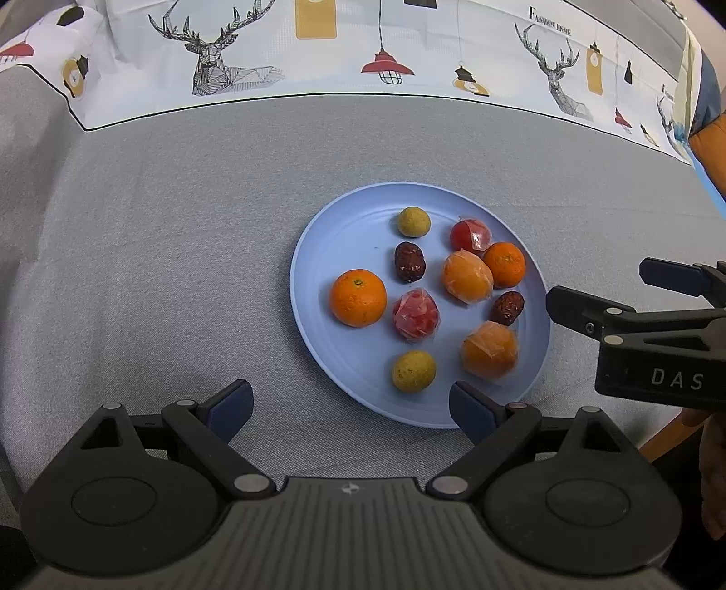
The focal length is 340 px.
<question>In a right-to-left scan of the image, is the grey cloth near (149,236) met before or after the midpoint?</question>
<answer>after</answer>
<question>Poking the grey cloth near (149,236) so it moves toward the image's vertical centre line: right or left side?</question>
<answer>left</answer>
